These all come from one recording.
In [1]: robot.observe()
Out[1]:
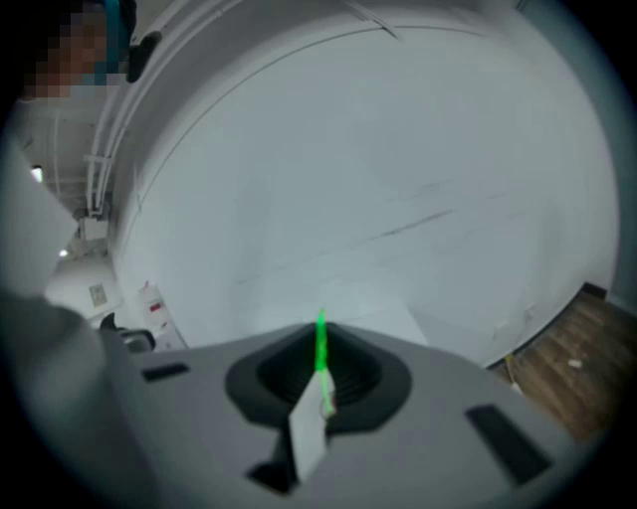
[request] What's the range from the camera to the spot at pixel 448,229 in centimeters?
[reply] 46.7 cm.
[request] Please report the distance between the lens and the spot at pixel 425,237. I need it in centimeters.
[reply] 49.5 cm.
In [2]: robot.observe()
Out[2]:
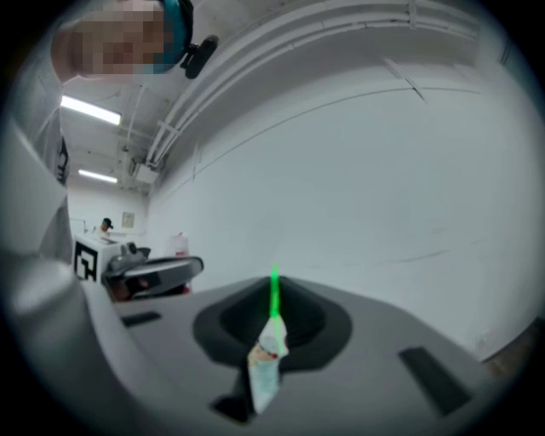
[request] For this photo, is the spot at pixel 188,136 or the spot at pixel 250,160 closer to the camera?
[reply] The spot at pixel 250,160.
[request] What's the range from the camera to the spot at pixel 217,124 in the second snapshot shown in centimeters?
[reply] 156.6 cm.
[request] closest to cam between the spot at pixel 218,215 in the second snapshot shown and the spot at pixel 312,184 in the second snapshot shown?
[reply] The spot at pixel 312,184 in the second snapshot shown.
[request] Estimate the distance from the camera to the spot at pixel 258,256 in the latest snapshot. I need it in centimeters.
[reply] 86.2 cm.
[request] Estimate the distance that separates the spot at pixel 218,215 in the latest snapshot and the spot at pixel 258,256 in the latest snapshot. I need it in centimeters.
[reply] 56.8 cm.
